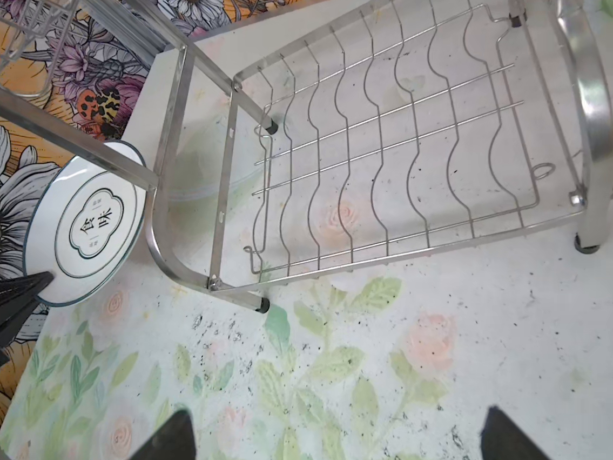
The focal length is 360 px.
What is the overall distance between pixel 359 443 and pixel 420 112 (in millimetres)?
299

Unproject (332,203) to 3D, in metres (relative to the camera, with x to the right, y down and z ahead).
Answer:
(0.030, -0.027, 0.398)

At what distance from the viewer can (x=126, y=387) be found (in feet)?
1.606

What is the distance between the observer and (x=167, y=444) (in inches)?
3.33

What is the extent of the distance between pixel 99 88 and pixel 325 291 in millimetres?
624

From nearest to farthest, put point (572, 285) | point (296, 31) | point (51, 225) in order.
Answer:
point (572, 285) < point (51, 225) < point (296, 31)

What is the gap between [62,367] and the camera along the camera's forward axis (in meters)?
0.580

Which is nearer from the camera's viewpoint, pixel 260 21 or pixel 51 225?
pixel 51 225

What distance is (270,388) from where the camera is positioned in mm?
372

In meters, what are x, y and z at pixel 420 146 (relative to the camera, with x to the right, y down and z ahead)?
(0.117, -0.079, 0.358)

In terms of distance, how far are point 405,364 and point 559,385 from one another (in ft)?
0.369

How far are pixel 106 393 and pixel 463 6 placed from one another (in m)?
0.624

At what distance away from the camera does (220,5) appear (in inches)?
25.51

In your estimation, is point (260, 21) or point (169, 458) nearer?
point (169, 458)

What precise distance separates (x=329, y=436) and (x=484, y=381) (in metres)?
0.142

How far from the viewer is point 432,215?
13.03 inches

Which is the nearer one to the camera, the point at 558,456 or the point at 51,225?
the point at 558,456

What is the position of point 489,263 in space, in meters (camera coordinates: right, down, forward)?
(0.154, 0.026, 0.292)

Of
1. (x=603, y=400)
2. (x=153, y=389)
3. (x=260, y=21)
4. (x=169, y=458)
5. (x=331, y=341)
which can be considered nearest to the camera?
(x=169, y=458)

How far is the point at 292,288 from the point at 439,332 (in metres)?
0.159

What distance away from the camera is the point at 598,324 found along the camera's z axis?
0.241 m

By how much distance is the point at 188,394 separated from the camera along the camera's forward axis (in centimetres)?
42.9

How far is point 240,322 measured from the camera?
421mm
